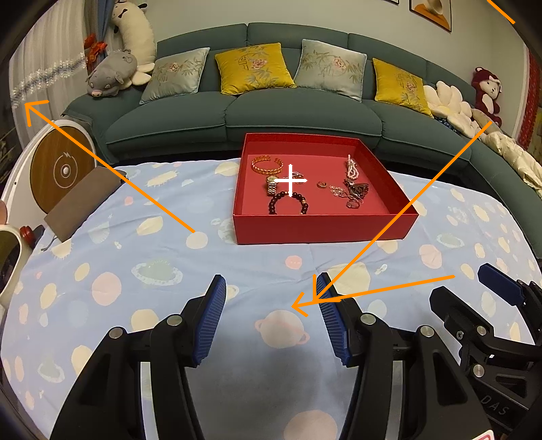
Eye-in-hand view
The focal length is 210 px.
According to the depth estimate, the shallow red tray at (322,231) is 24.4 centimetres from the camera.
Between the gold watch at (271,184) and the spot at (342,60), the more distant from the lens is the spot at (342,60).
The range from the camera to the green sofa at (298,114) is 79.0 centimetres.
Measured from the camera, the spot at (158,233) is 26.7 centimetres away.
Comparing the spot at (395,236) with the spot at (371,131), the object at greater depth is the spot at (371,131).
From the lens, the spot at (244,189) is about 33.6 centimetres away.
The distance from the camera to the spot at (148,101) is 97.2 centimetres.
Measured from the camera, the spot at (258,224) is 23.2 centimetres away.
